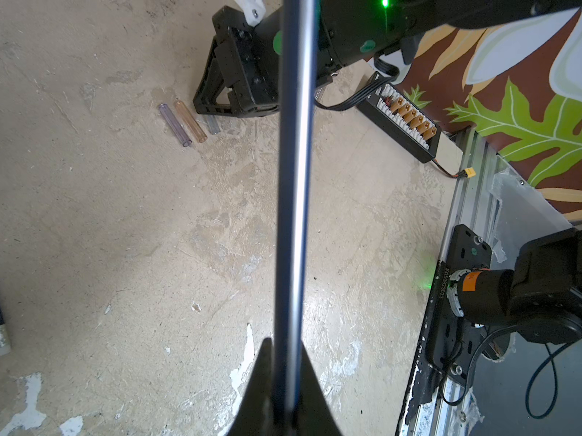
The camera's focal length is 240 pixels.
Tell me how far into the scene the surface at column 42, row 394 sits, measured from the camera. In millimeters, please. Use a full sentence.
The surface at column 42, row 394 lies at roughly 173 millimetres from the camera.
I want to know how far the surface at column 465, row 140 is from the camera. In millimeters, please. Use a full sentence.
Measured from the camera, the surface at column 465, row 140 is 469 millimetres away.
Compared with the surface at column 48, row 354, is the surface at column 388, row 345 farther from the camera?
yes
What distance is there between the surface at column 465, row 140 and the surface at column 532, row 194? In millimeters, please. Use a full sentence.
The actual distance between the surface at column 465, row 140 and the surface at column 532, row 194 is close to 168 millimetres.
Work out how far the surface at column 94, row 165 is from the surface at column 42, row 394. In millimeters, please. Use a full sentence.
From the surface at column 94, row 165 to the surface at column 42, row 394 it is 174 millimetres.
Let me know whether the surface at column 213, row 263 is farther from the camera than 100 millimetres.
yes
